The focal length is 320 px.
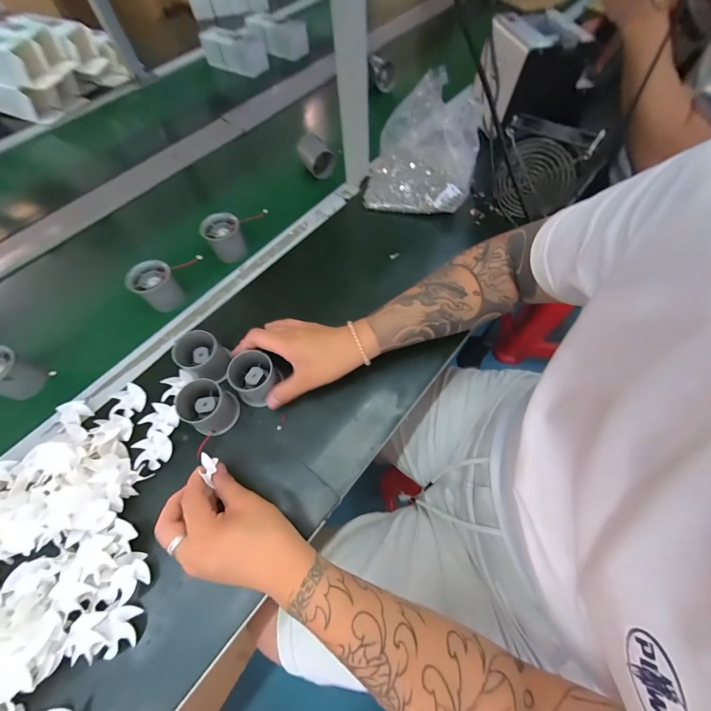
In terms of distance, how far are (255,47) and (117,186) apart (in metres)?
0.549

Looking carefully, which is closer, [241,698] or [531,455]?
[531,455]

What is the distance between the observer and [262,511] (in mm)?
302

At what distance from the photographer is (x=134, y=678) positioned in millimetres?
479

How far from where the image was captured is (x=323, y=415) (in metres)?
0.383

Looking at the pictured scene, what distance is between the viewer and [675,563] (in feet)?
0.598

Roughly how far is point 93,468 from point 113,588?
116mm

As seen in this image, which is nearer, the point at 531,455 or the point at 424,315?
the point at 531,455

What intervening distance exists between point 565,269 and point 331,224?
357mm

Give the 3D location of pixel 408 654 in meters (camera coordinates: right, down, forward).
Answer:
(0.043, 0.241, 0.255)

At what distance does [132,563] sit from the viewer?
1.024ft

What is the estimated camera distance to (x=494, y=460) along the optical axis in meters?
0.402

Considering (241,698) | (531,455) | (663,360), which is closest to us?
(663,360)

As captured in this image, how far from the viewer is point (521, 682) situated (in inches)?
10.03

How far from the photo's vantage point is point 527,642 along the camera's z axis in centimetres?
33.9

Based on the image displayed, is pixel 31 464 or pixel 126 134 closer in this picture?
pixel 31 464

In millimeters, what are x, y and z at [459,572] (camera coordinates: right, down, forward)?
(128, 268, 390)

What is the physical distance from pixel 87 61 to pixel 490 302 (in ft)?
3.585

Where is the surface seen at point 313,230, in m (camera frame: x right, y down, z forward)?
(-0.070, -0.209, 0.530)

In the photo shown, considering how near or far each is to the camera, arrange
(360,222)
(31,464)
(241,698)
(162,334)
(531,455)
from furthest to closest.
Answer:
(241,698), (360,222), (162,334), (31,464), (531,455)

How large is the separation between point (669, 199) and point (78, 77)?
1197 millimetres

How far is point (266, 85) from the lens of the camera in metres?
0.847

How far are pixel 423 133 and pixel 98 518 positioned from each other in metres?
0.701
